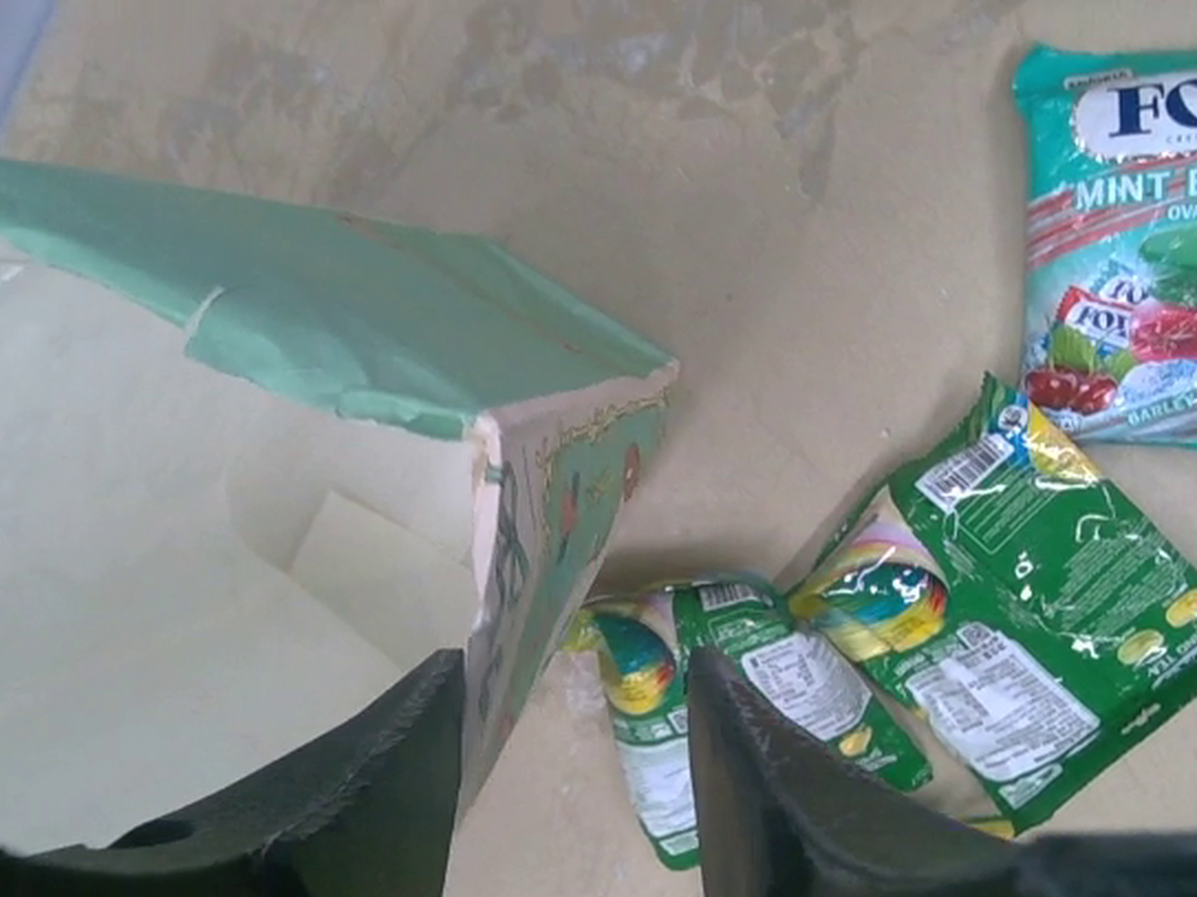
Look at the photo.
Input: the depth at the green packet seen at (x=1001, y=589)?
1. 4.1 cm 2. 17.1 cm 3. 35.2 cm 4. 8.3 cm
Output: 3
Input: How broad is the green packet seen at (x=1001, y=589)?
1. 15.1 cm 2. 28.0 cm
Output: 1
